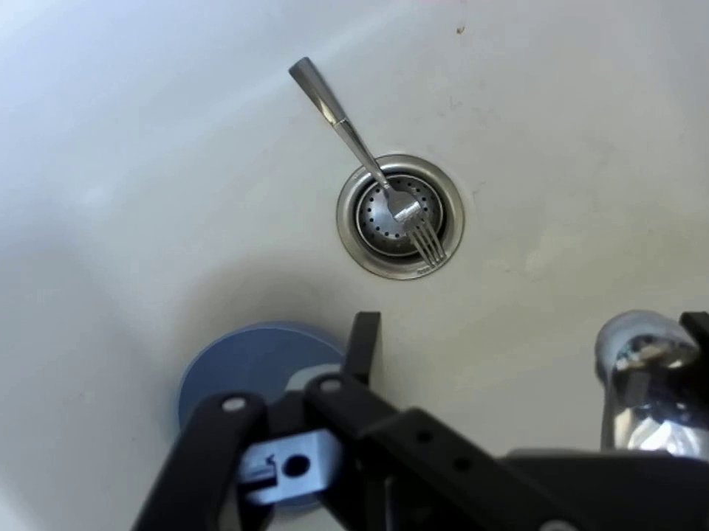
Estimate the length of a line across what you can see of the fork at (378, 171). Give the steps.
Physical size ~ 20.8 cm
Endpoints: (299, 60), (443, 261)
Apparent size = sqrt((443 - 299)**2 + (261 - 60)**2) = 247 px
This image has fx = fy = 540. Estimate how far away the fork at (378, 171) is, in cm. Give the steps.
Distance from the camera = focal length * physical size / apparent size = 540 * 20.8 / 247 = 45.5 cm
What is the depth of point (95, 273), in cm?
47.5
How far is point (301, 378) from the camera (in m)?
0.505
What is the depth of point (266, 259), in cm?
49.4
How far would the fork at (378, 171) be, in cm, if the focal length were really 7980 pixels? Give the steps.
Distance from the camera = focal length * physical size / apparent size = 7980 * 20.8 / 247 = 672.0 cm
